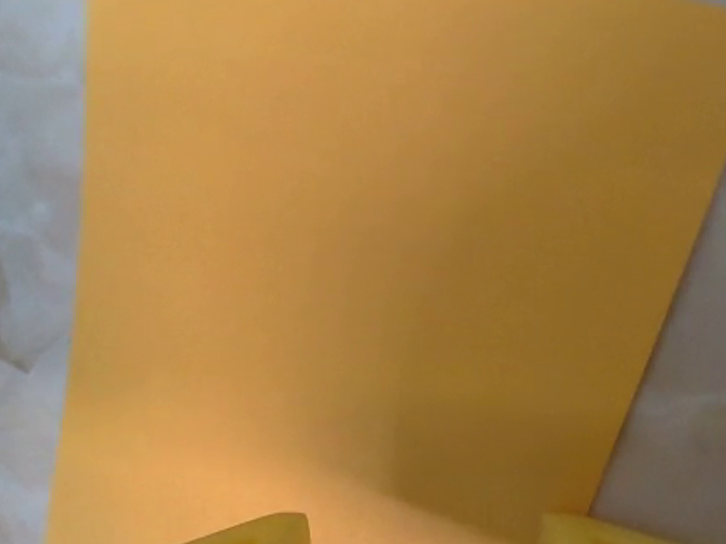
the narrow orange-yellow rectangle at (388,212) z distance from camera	9 centimeters
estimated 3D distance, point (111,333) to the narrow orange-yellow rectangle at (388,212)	6 centimeters
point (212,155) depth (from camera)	11 centimeters
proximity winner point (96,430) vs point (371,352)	point (371,352)
